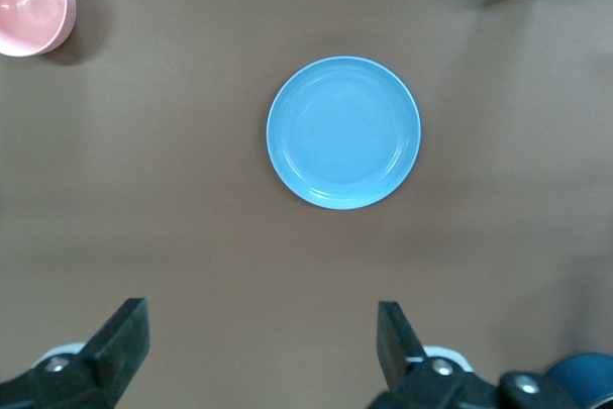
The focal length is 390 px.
In the photo, the blue plate at (344, 131) is found to the right of the gripper.
Depth-wise, along the approach, the blue plate at (344, 131) lies in front of the fingers by 371 mm.
In the gripper frame, the vertical correction needed to align with the blue plate at (344, 131) is 66 mm up.
